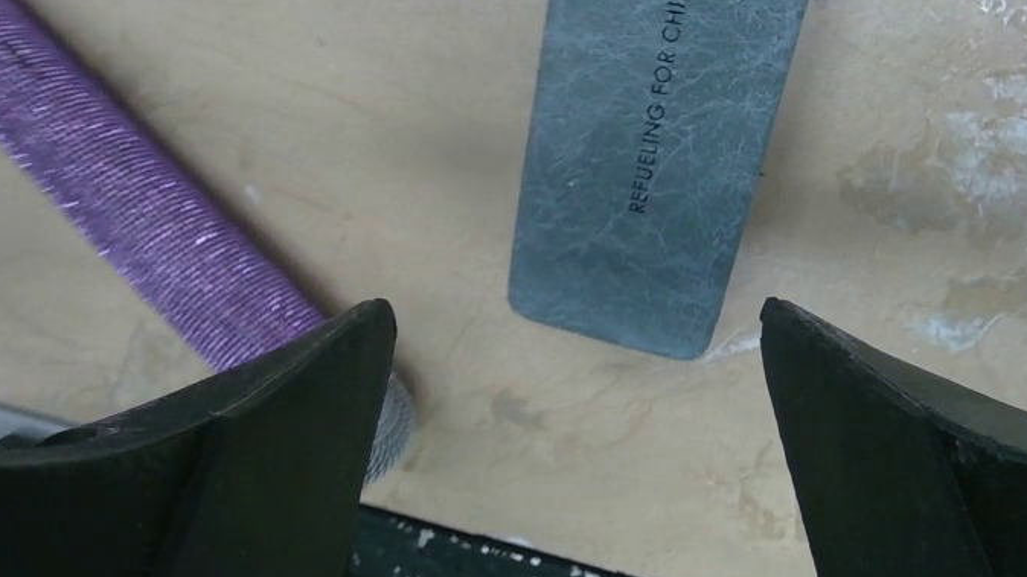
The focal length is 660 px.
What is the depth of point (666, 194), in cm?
18.6
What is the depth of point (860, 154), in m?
0.204
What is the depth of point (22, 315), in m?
0.316
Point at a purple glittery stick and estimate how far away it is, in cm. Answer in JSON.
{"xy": [233, 305], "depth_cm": 23.5}
